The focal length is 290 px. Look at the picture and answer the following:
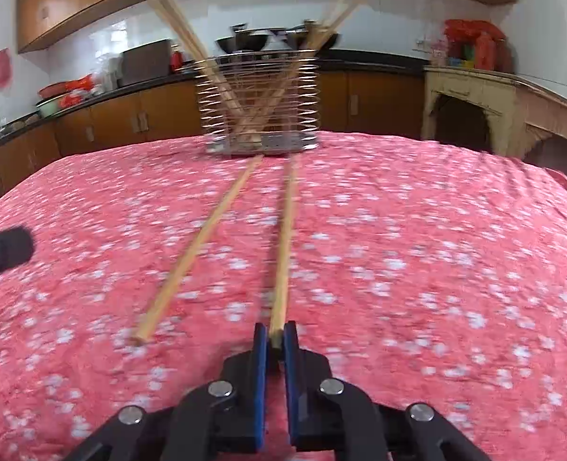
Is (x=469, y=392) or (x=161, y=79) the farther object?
(x=161, y=79)

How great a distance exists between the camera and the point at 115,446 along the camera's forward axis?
0.043 meters

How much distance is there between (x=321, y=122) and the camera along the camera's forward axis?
140.5cm

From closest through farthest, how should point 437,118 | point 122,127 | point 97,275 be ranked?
point 97,275, point 437,118, point 122,127

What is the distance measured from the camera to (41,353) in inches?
4.30

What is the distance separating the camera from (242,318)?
0.453 feet

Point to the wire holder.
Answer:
[257, 98]

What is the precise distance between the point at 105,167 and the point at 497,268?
0.498 m

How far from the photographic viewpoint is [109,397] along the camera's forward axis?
96 mm

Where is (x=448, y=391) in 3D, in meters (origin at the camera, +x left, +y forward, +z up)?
(-0.072, 0.097, -0.067)

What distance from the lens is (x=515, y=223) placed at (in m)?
0.213

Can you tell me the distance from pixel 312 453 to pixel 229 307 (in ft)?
0.276

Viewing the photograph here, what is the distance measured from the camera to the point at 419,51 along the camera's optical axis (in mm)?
1563

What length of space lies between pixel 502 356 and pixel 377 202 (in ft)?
0.529

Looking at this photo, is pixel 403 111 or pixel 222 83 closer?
pixel 222 83

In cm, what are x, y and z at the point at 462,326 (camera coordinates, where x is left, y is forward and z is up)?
(-9.5, 12.6, -4.8)

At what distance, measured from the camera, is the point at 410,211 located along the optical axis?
0.739ft

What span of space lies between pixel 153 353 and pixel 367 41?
2.078 metres
